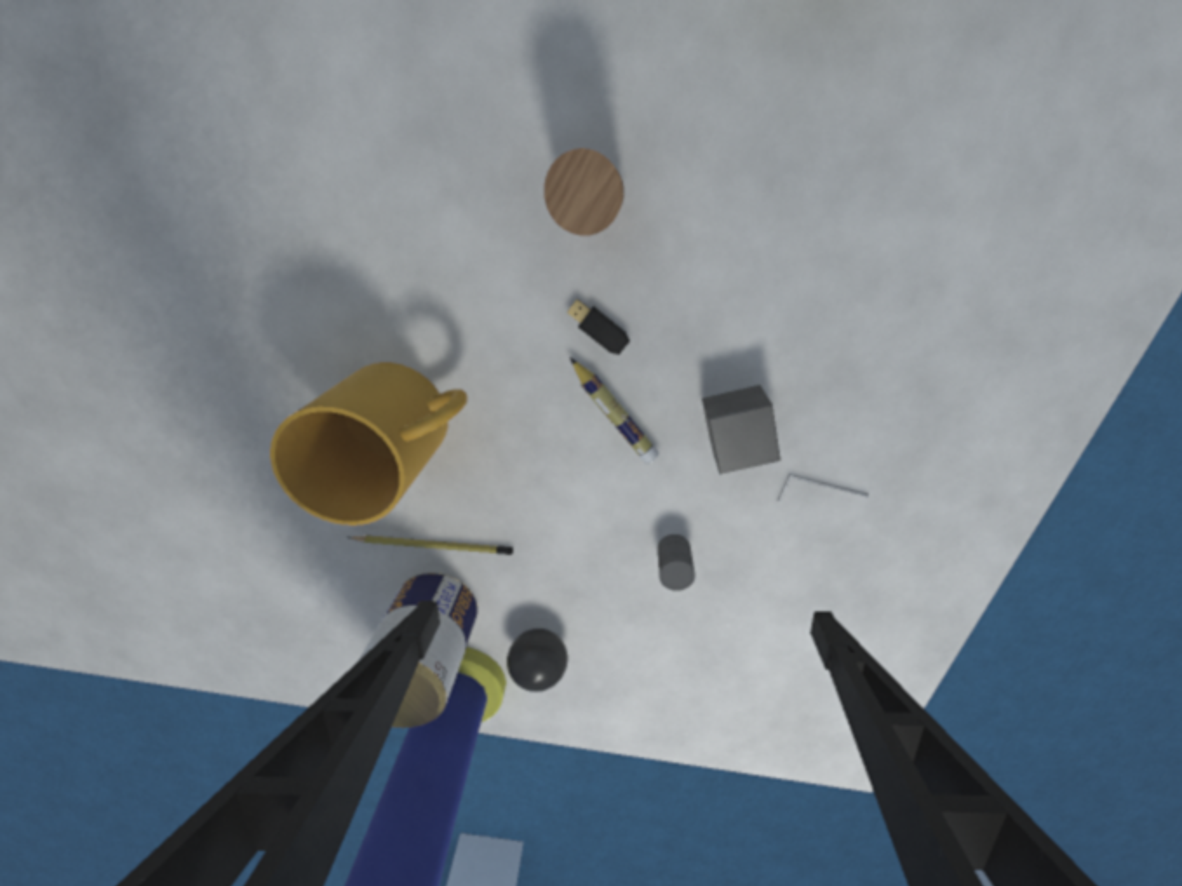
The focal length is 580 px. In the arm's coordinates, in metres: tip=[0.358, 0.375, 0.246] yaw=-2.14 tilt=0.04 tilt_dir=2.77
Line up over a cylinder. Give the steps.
Cylinder: at (584, 192)
Spot straight below the gripper: (628, 346)
Offset right in the picture: about -0.026 m
Offset up in the picture: about 0.103 m
Picture right, in the arm's axes = (cos(yaw), sin(yaw)) = (cos(-2.14), sin(-2.14)) = (-0.539, -0.842)
Picture up, in the arm's axes = (-sin(yaw), cos(yaw)) = (0.842, -0.539)
Move = offset right * picture right + offset up * picture up = -0.026 * (-0.539, -0.842) + 0.103 * (0.842, -0.539) = (0.101, -0.034) m
New position = tip + move = (0.358, 0.375) + (0.101, -0.034) = (0.459, 0.341) m
Length of the move = sqrt(0.101^2 + (-0.034)^2) = 0.107 m
Lined up before the move (within 0.02 m)? 0.107 >= 0.02, so no
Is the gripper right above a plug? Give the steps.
Plug: at (599, 328)
Spot straight below the gripper: (628, 346)
Offset right in the picture: about -0.021 m
Offset up in the picture: about 0.015 m
Picture right, in the arm's axes = (cos(yaw), sin(yaw)) = (cos(-2.14), sin(-2.14)) = (-0.539, -0.842)
Picture up, in the arm's axes = (-sin(yaw), cos(yaw)) = (0.842, -0.539)
Move = offset right * picture right + offset up * picture up = -0.021 * (-0.539, -0.842) + 0.015 * (0.842, -0.539) = (0.024, 0.010) m
New position = tip + move = (0.358, 0.375) + (0.024, 0.010) = (0.382, 0.385) m
Length of the move = sqrt(0.024^2 + 0.010^2) = 0.026 m
Lined up (within 0.02 m)? 0.026 >= 0.02, so no
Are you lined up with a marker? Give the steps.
Marker: at (615, 413)
Spot straight below the gripper: (628, 346)
Offset right in the picture: about -0.009 m
Offset up in the picture: about -0.047 m
Picture right, in the arm's axes = (cos(yaw), sin(yaw)) = (cos(-2.14), sin(-2.14)) = (-0.539, -0.842)
Picture up, in the arm's axes = (-sin(yaw), cos(yaw)) = (0.842, -0.539)
Move = offset right * picture right + offset up * picture up = -0.009 * (-0.539, -0.842) + (-0.047) * (0.842, -0.539) = (-0.035, 0.033) m
New position = tip + move = (0.358, 0.375) + (-0.035, 0.033) = (0.323, 0.408) m
Length of the move = sqrt((-0.035)^2 + 0.033^2) = 0.048 m
Lined up (within 0.02 m)? 0.048 >= 0.02, so no
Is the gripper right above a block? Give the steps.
Block: at (742, 429)
Spot straight below the gripper: (628, 346)
Offset right in the picture: about 0.081 m
Offset up in the picture: about -0.045 m
Picture right, in the arm's axes = (cos(yaw), sin(yaw)) = (cos(-2.14), sin(-2.14)) = (-0.539, -0.842)
Picture up, in the arm's axes = (-sin(yaw), cos(yaw)) = (0.842, -0.539)
Move = offset right * picture right + offset up * picture up = 0.081 * (-0.539, -0.842) + (-0.045) * (0.842, -0.539) = (-0.082, -0.044) m
New position = tip + move = (0.358, 0.375) + (-0.082, -0.044) = (0.276, 0.331) m
Length of the move = sqrt((-0.082)^2 + (-0.044)^2) = 0.093 m
Lined up (within 0.02 m)? 0.093 >= 0.02, so no
